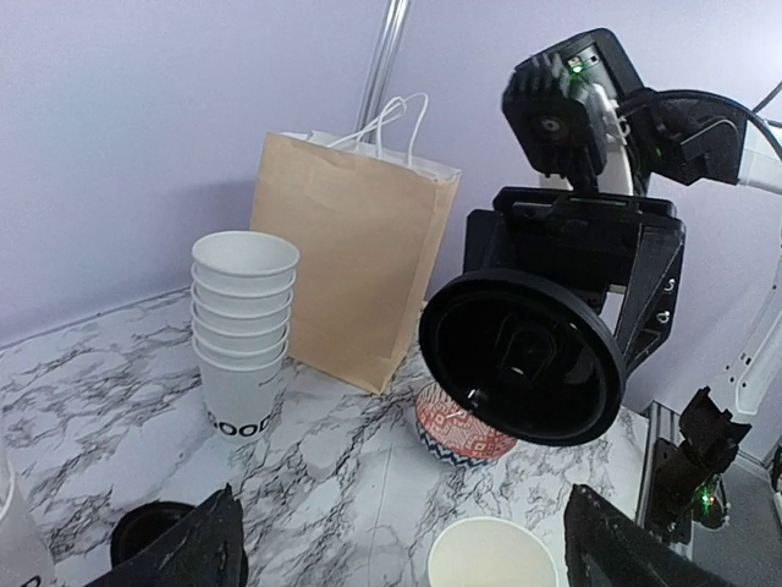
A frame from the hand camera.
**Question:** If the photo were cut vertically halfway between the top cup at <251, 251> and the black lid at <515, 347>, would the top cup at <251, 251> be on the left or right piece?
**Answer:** left

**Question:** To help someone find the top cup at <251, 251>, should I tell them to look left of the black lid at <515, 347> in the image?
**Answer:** yes

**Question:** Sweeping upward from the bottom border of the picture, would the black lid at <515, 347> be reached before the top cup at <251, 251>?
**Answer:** yes

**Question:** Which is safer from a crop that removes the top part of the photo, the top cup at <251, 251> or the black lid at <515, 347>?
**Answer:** the black lid

